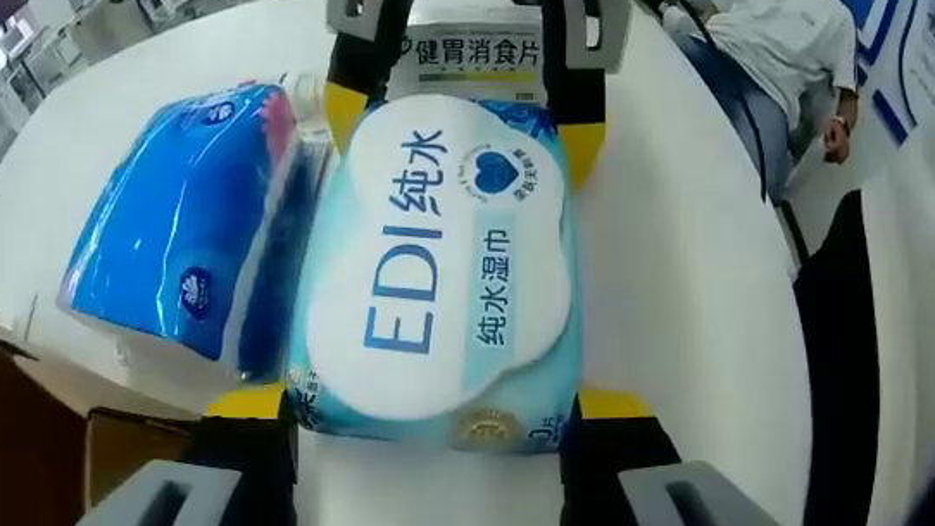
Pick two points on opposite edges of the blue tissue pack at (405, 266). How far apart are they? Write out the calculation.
Physical span: about 8.1 cm
Opposite edges: (306, 255), (577, 285)
Span in pixels = sqrt((577 - 306)^2 + (285 - 255)^2) = 273 px
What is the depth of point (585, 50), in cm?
11.0
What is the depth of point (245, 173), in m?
0.143
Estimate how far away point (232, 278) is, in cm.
12.6
